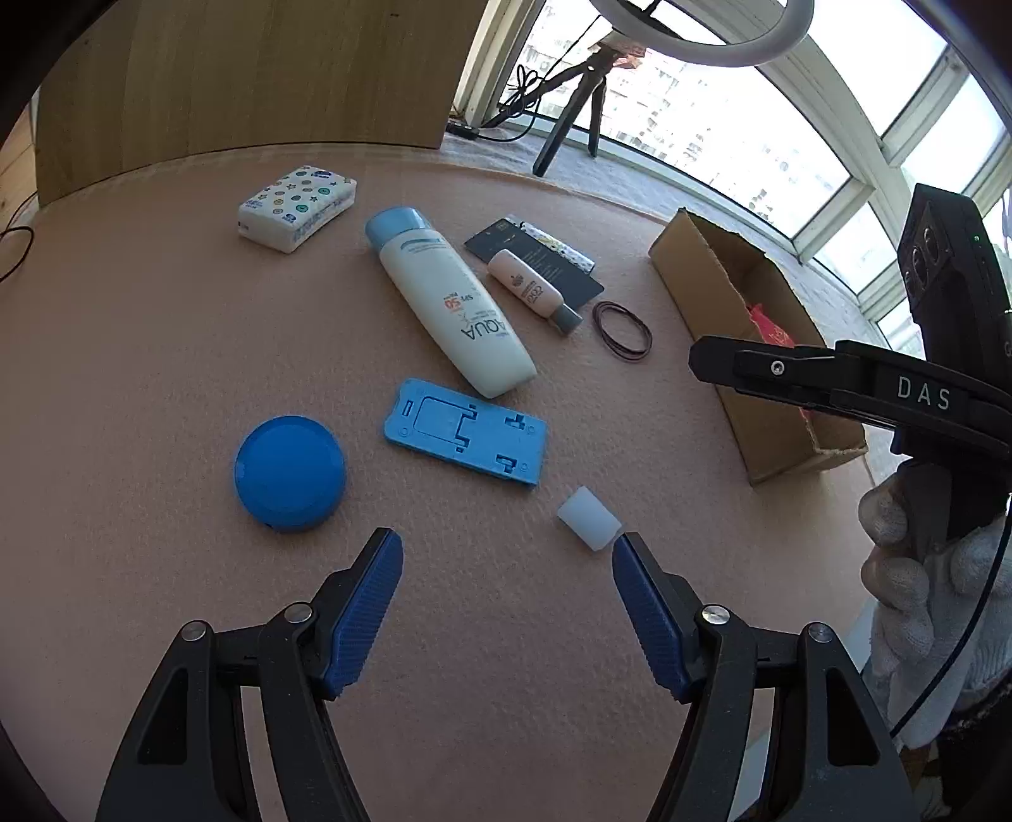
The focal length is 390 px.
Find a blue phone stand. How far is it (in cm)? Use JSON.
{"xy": [465, 440], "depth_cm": 18.4}
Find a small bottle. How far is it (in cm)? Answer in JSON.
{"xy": [532, 291], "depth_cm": 23.7}
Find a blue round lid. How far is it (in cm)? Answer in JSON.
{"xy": [290, 473], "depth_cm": 14.1}
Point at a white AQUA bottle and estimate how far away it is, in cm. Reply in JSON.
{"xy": [453, 313], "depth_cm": 19.2}
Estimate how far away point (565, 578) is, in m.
0.174
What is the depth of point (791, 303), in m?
0.341
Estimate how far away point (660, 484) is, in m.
0.220
